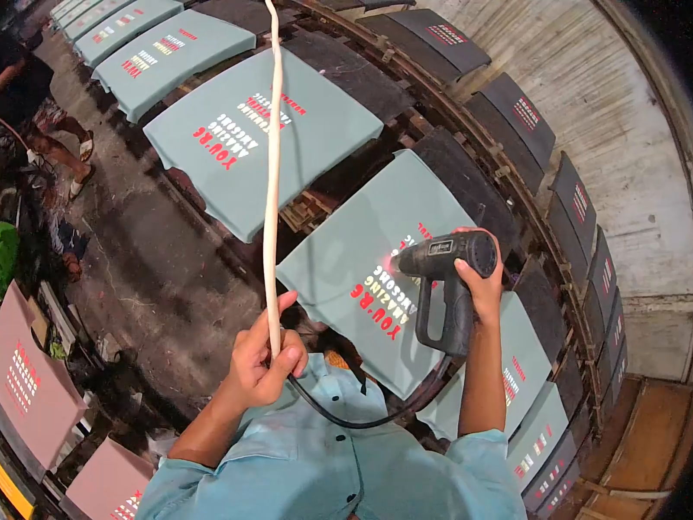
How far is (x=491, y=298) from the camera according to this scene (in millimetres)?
342

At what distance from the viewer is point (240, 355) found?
0.708 ft

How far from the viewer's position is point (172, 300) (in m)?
1.21

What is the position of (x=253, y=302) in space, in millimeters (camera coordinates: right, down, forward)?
(-491, 223, 1337)

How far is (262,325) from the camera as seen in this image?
0.694ft

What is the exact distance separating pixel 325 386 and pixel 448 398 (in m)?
0.36

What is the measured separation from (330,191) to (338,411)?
0.65 meters

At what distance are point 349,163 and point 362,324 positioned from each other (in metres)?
0.53

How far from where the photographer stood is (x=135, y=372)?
1.06 metres

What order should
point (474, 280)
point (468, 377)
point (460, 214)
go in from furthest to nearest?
point (460, 214), point (468, 377), point (474, 280)

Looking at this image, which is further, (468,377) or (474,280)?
(468,377)

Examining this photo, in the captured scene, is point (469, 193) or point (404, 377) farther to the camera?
point (469, 193)

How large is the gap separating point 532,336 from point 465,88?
1.81m

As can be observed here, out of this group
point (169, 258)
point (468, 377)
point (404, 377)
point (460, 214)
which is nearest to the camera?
point (468, 377)

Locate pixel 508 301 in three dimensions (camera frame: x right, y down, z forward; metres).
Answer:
(0.474, 0.110, 0.667)

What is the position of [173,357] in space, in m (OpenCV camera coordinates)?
(-0.933, 0.523, 1.157)

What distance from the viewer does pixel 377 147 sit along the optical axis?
861 millimetres

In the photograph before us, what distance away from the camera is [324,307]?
50.6 cm

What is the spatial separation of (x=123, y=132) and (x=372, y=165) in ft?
5.83

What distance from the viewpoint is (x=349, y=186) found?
81.7cm

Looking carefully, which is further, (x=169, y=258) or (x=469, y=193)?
(x=169, y=258)

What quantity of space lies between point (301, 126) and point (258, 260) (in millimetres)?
933

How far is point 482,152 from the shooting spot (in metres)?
0.73
